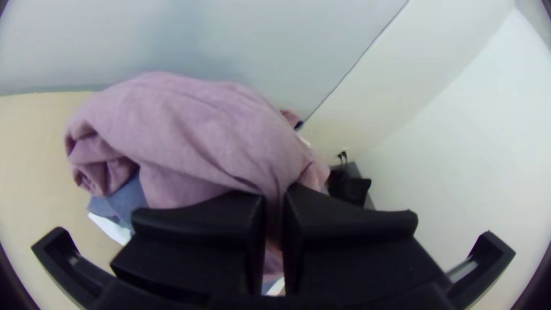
(1) how far away is the surface at (362, 59) from the surface at (349, 199)
[inches] Roughly is fine. Digits only.
Solution: 46
(2) Okay, the surface at (349, 199) versus the surface at (362, 59): which one's closer to the camera?
Solution: surface at (362, 59)
(3) Tell me if the surface at (365, 162) is farther away than the surface at (316, 100). Return a boolean.
Solution: true
(4) Depth of the surface at (335, 147) from the viewer? [inches] Roughly is fine. Digits only.
Solution: 43
